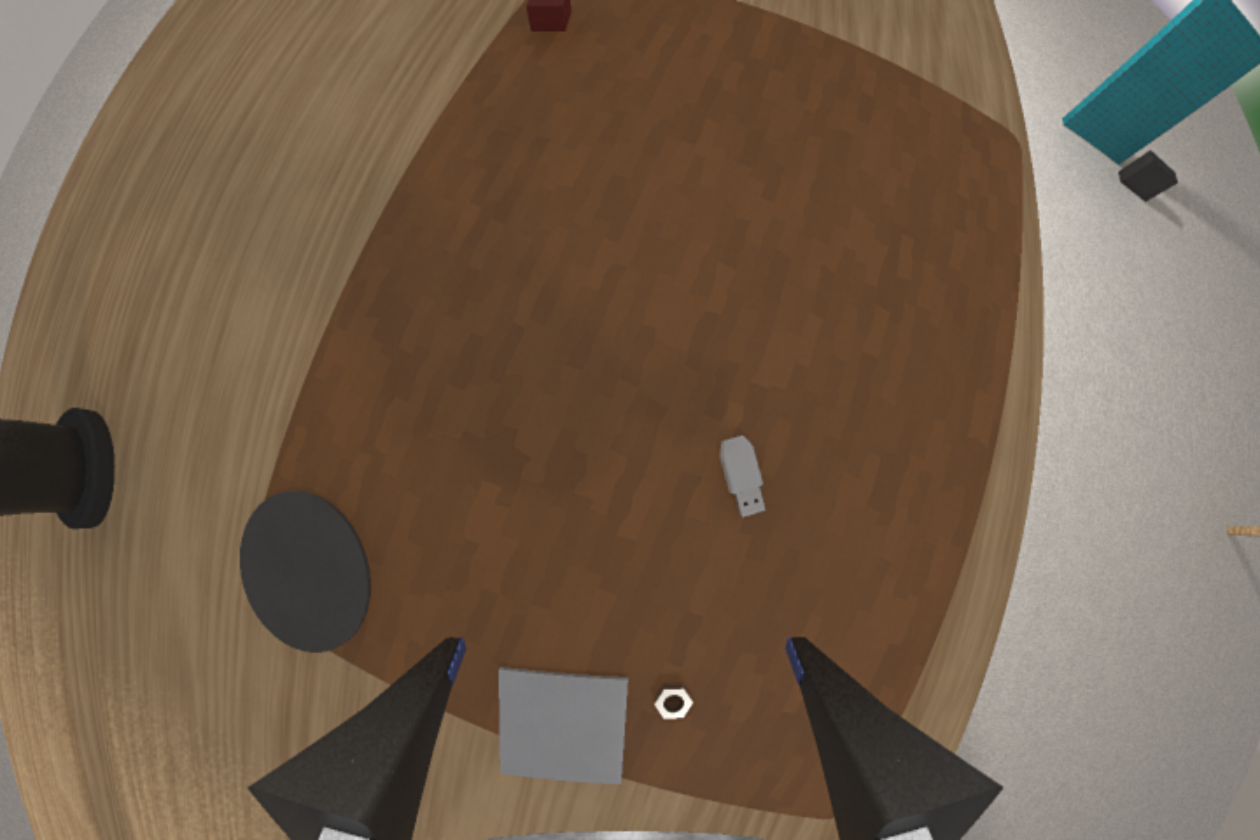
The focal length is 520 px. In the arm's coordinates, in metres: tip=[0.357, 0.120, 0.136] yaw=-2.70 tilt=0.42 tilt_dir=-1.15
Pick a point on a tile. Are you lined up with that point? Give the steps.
Tile: at (562, 725)
Going straight down, the gripper lands at: (623, 579)
Offset right in the picture ≈ -0.030 m
Offset up in the picture ≈ -0.078 m
Picture right, in the arm's axes = (cos(yaw), sin(yaw)) = (cos(-2.70), sin(-2.70)) = (-0.904, -0.427)
Picture up, in the arm's axes = (-sin(yaw), cos(yaw)) = (0.427, -0.904)
Move = offset right × picture right + offset up × picture up = -0.030 × (-0.904, -0.427) + (-0.078) × (0.427, -0.904) = (-0.006, 0.083) m
New position = tip + move = (0.357, 0.120) + (-0.006, 0.083) = (0.351, 0.203) m
Distance to move = √((-0.006)² + 0.083²) = 0.083 m
Lined up (within 0.02 m)? 0.083 ≥ 0.02, so no
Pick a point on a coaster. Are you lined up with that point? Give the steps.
Coaster: at (305, 571)
Going straight down, the gripper lands at: (623, 579)
Offset right in the picture ≈ -0.169 m
Offset up in the picture ≈ -0.005 m
Picture right, in the arm's axes = (cos(yaw), sin(yaw)) = (cos(-2.70), sin(-2.70)) = (-0.904, -0.427)
Picture up, in the arm's axes = (-sin(yaw), cos(yaw)) = (0.427, -0.904)
Move = offset right × picture right + offset up × picture up = -0.169 × (-0.904, -0.427) + (-0.005) × (0.427, -0.904) = (0.151, 0.077) m
New position = tip + move = (0.357, 0.120) + (0.151, 0.077) = (0.508, 0.197) m
Distance to move = √(0.151² + 0.077²) = 0.169 m
Lined up (within 0.02 m)? 0.169 ≥ 0.02, so no
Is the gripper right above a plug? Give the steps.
Plug: at (742, 475)
Going straight down, the gripper lands at: (623, 579)
Offset right in the picture ≈ 0.055 m
Offset up in the picture ≈ 0.049 m
Picture right, in the arm's axes = (cos(yaw), sin(yaw)) = (cos(-2.70), sin(-2.70)) = (-0.904, -0.427)
Picture up, in the arm's axes = (-sin(yaw), cos(yaw)) = (0.427, -0.904)
Move = offset right × picture right + offset up × picture up = 0.055 × (-0.904, -0.427) + 0.049 × (0.427, -0.904) = (-0.029, -0.068) m
New position = tip + move = (0.357, 0.120) + (-0.029, -0.068) = (0.328, 0.052) m
Distance to move = √((-0.029)² + (-0.068)²) = 0.074 m
Lined up (within 0.02 m)? 0.074 ≥ 0.02, so no
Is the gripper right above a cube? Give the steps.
Cube: at (548, 14)
Going straight down, the gripper lands at: (623, 579)
Offset right in the picture ≈ -0.046 m
Offset up in the picture ≈ 0.334 m
Picture right, in the arm's axes = (cos(yaw), sin(yaw)) = (cos(-2.70), sin(-2.70)) = (-0.904, -0.427)
Picture up, in the arm's axes = (-sin(yaw), cos(yaw)) = (0.427, -0.904)
Move = offset right × picture right + offset up × picture up = -0.046 × (-0.904, -0.427) + 0.334 × (0.427, -0.904) = (0.184, -0.282) m
New position = tip + move = (0.357, 0.120) + (0.184, -0.282) = (0.541, -0.162) m
Distance to move = √(0.184² + (-0.282)²) = 0.337 m
Lined up (within 0.02 m)? 0.337 ≥ 0.02, so no
